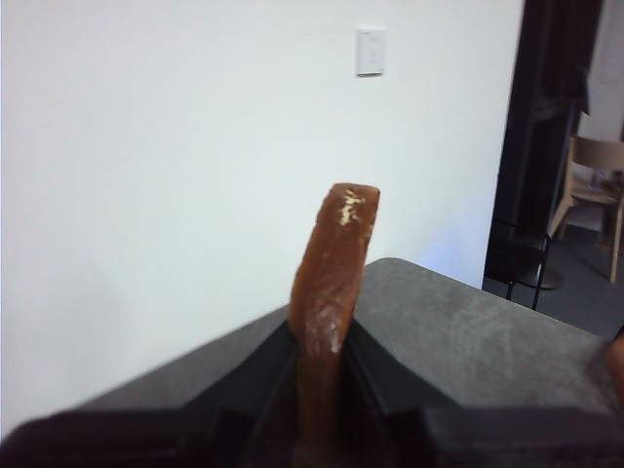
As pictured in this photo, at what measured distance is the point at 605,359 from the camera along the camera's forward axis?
2.486 feet

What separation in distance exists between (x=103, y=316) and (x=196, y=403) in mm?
698

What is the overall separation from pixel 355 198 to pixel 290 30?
0.761m

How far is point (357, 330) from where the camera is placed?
4.53 inches

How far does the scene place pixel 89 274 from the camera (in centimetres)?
66.0

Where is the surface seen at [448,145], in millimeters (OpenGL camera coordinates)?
(375, 258, -1291)

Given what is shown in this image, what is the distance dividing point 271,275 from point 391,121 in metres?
0.470

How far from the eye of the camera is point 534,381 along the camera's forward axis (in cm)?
75.8

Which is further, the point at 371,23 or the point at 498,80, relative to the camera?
the point at 498,80

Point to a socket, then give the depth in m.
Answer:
(370, 50), 0.946 m

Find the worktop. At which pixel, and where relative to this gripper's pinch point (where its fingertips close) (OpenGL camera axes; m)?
[468,332], offset (0.300, -0.172, -0.761)

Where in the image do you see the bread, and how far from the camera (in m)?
(336, 245), 0.109 m

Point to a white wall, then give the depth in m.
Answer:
(176, 146), 0.698 m

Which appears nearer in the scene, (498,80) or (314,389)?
(314,389)

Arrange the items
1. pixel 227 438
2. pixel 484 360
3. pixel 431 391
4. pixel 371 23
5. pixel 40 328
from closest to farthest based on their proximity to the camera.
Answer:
pixel 227 438, pixel 431 391, pixel 40 328, pixel 484 360, pixel 371 23

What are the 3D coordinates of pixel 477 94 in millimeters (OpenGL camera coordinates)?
(467, 415, -1314)

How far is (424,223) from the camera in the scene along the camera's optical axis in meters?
1.338

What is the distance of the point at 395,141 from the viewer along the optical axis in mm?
1103

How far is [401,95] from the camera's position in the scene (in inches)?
41.83

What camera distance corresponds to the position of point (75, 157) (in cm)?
60.2

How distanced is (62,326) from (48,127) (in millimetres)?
287
